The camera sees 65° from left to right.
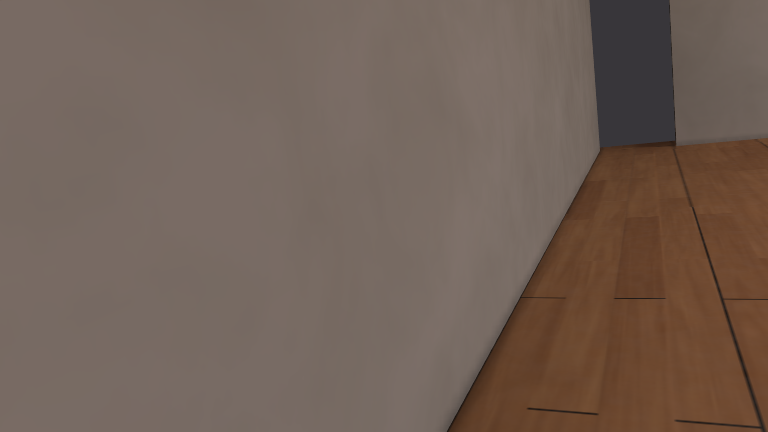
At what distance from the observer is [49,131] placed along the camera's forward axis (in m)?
0.379

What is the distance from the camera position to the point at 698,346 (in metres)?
1.209

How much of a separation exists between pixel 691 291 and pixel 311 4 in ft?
4.117

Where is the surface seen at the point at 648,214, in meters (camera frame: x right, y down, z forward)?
(1.028, -0.006, 2.327)

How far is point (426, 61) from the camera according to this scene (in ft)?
3.390

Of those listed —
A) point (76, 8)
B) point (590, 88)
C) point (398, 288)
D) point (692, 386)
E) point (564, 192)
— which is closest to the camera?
point (76, 8)

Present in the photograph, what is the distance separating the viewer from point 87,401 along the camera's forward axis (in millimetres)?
394

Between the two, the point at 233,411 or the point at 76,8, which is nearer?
the point at 76,8

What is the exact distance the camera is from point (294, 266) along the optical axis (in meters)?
0.626

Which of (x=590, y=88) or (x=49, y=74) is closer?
(x=49, y=74)

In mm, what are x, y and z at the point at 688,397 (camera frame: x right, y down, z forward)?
(525, 313, 1032)

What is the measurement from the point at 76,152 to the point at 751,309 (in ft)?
4.670

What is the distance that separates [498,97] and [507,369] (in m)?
0.679

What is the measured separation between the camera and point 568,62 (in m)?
2.899

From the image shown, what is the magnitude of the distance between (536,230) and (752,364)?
2.781ft

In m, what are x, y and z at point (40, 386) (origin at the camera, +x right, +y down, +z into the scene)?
(-0.209, 0.104, 0.365)

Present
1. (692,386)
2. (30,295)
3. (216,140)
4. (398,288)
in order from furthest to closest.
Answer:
(692,386), (398,288), (216,140), (30,295)

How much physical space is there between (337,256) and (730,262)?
139.9 centimetres

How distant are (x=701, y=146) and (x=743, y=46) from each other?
2.186ft

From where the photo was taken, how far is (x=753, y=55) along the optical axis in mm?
3787

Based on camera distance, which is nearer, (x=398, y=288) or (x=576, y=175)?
(x=398, y=288)

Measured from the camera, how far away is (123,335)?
0.423 meters

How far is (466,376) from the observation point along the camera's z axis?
115.2cm
